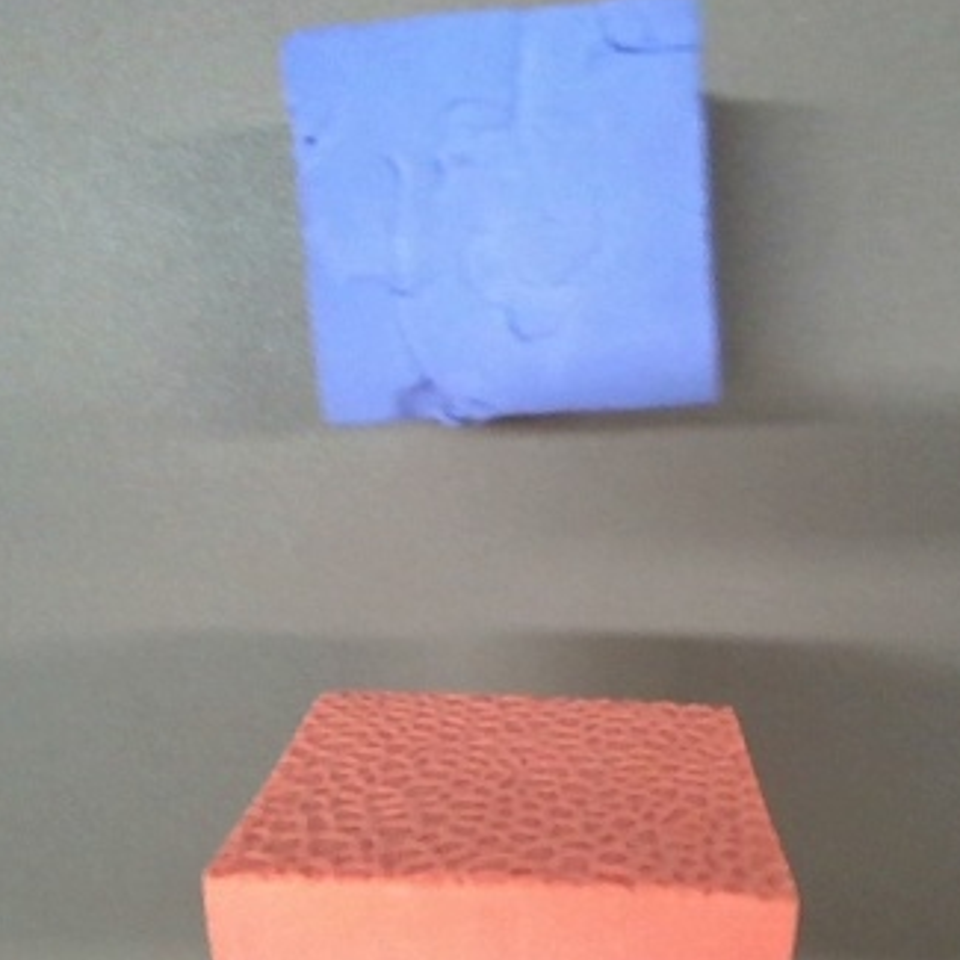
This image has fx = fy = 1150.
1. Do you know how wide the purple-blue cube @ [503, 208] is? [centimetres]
Just about 6.0 cm.
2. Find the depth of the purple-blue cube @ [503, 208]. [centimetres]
Roughly 16.9 cm from the viewpoint.
